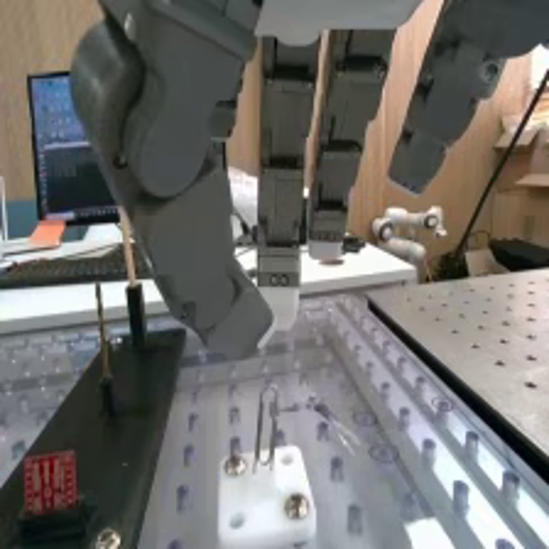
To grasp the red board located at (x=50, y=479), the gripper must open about 2 cm.
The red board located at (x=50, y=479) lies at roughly 14 cm from the camera.
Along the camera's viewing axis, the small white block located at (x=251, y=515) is 13 cm out.
